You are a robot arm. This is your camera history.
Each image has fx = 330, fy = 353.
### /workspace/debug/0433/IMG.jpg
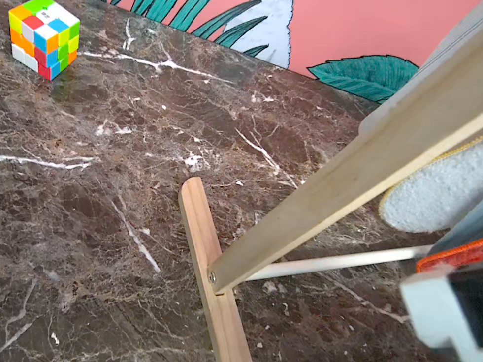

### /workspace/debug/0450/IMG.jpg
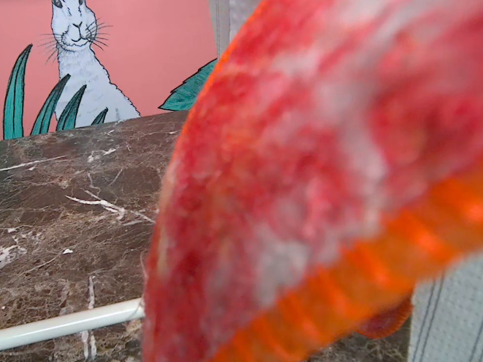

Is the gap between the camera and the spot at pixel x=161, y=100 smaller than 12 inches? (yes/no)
no

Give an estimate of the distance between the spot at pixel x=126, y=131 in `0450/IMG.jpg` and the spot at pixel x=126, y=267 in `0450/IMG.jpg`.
9.7 inches

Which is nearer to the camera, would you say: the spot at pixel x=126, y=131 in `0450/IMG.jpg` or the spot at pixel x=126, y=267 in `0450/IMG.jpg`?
the spot at pixel x=126, y=267 in `0450/IMG.jpg`

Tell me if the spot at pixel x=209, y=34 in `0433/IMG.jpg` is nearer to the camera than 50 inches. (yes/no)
yes

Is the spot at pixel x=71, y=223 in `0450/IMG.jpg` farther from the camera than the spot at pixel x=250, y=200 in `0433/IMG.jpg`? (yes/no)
no

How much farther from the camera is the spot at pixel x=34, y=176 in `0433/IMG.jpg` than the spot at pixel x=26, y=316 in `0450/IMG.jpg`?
2.5 inches

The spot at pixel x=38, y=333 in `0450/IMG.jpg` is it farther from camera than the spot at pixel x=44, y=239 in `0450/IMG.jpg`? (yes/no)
no

